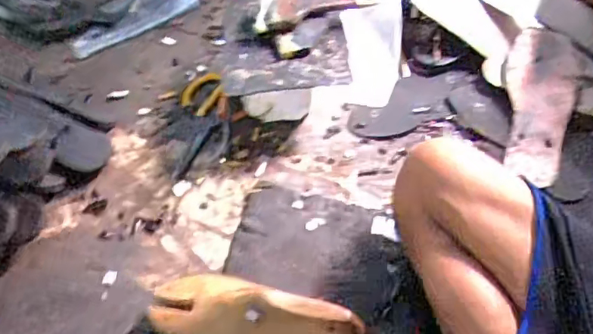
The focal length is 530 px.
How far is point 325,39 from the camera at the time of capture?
0.754m

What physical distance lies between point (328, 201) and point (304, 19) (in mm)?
271

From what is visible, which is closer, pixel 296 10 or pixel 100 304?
pixel 100 304

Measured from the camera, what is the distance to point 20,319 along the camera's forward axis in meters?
0.622

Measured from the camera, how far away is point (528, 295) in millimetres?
480

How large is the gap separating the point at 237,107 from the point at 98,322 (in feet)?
1.129

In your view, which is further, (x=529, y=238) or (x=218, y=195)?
(x=218, y=195)

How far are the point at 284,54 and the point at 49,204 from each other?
0.373 metres

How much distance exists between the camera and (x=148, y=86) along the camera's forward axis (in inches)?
35.24

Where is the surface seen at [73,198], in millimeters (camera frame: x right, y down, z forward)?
(-302, 41, 721)

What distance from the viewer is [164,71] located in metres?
0.915

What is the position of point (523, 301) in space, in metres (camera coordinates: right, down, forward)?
(0.200, 0.117, 0.479)

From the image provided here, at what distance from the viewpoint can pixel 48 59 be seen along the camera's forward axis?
2.928ft

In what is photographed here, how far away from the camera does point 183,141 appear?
0.784 m

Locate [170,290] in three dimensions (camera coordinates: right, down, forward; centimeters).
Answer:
(-14.2, 13.8, 60.9)

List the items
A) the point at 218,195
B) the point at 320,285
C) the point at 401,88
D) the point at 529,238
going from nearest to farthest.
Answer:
the point at 529,238 < the point at 320,285 < the point at 218,195 < the point at 401,88

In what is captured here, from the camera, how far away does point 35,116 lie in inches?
28.48

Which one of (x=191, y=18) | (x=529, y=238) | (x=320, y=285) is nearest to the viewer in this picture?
(x=529, y=238)

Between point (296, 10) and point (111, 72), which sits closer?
point (296, 10)

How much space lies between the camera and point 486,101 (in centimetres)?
79.7

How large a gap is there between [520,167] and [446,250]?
28.0 cm

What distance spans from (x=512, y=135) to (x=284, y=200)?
33.8cm

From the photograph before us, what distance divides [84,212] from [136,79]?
0.913ft
